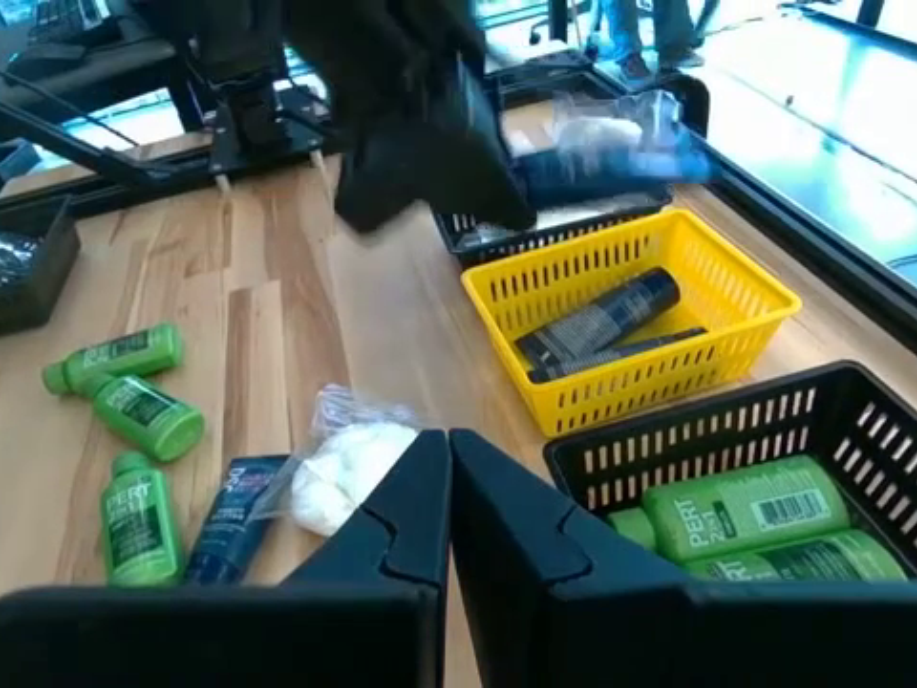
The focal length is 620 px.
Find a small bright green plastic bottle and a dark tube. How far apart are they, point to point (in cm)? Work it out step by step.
Small bright green plastic bottle: pixel (144, 352), depth ≈ 44.4 cm
Dark tube: pixel (228, 541), depth ≈ 31.0 cm
Difference across the image ≈ 13.4 cm
Depth difference = 44.4 - 31.0 = 13.4 cm
Straight-line distance = √(difference across the image² + depth difference²) = √(13.4² + 13.4²) = 19.0 cm
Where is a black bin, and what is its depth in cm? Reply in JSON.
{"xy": [824, 413], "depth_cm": 29.3}
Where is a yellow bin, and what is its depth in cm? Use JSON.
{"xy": [533, 285], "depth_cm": 40.0}
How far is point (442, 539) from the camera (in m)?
0.07
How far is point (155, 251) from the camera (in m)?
0.60
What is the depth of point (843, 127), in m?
2.13
